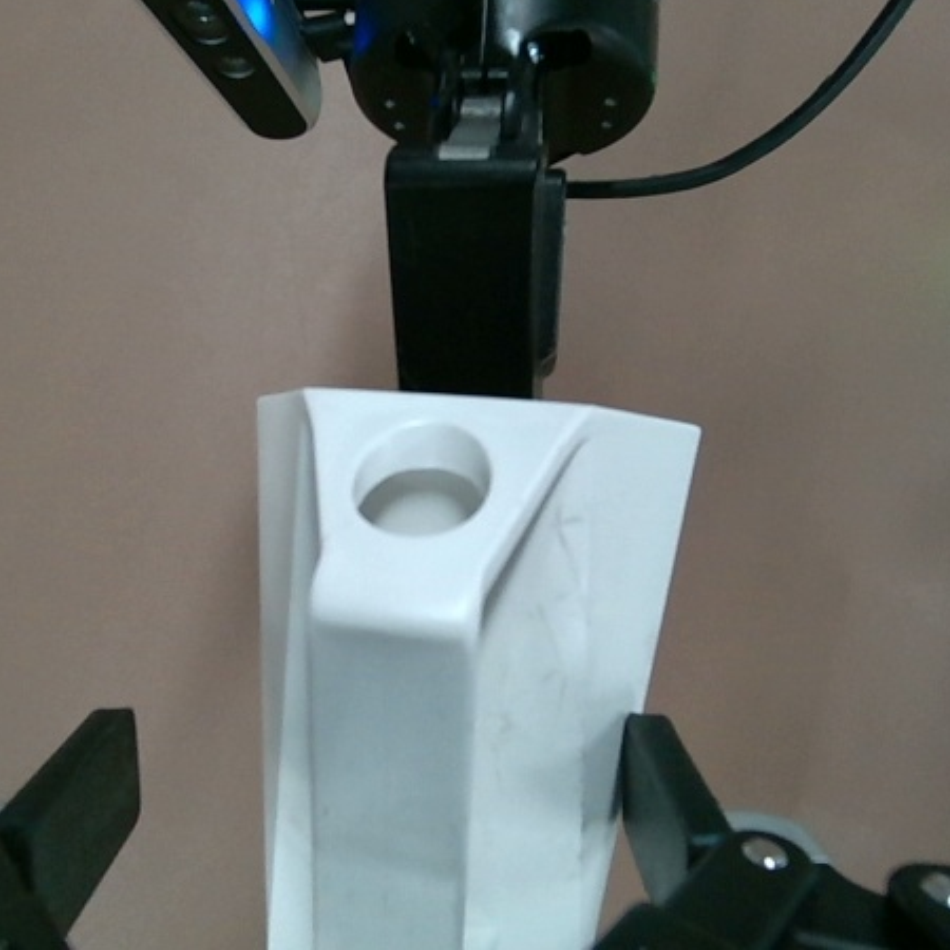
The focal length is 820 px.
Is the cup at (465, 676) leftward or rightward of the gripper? I'm going with right.
